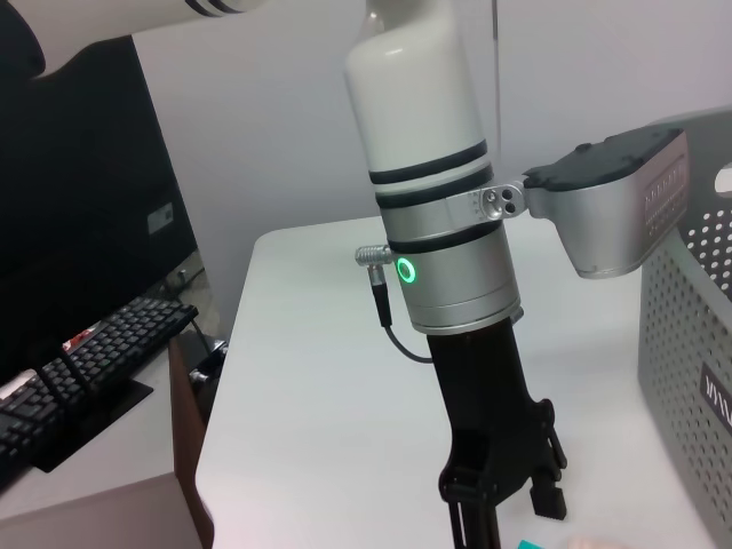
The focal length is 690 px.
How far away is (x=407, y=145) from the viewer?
1.005 ft

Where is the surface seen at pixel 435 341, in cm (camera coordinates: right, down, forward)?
(3.1, 3.1, 34.5)

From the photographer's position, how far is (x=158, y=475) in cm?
80.0

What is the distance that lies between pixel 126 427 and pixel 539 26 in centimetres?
69.2

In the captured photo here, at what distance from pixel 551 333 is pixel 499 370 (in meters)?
0.27

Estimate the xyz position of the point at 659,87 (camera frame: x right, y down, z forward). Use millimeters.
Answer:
(331, -221, 810)

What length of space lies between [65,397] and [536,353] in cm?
62.8

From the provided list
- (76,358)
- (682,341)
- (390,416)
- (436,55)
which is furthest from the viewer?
(76,358)

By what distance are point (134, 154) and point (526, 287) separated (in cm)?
55.3

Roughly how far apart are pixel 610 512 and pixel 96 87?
0.73m

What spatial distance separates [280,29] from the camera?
0.79m

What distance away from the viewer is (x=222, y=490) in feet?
1.65

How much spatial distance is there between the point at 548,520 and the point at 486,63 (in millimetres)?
551

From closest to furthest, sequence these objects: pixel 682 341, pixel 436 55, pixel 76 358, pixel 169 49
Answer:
pixel 436 55
pixel 682 341
pixel 169 49
pixel 76 358

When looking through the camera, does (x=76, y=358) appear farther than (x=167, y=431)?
Yes

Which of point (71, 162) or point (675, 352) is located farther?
point (71, 162)

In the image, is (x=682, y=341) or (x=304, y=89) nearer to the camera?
(x=682, y=341)

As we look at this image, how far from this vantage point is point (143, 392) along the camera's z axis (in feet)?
3.08

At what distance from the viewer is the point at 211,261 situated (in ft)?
3.13

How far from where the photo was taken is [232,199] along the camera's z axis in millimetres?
903

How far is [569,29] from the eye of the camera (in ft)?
2.56

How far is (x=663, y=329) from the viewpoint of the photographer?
0.43 m

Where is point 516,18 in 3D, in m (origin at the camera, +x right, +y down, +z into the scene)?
(0.160, -0.290, 0.780)
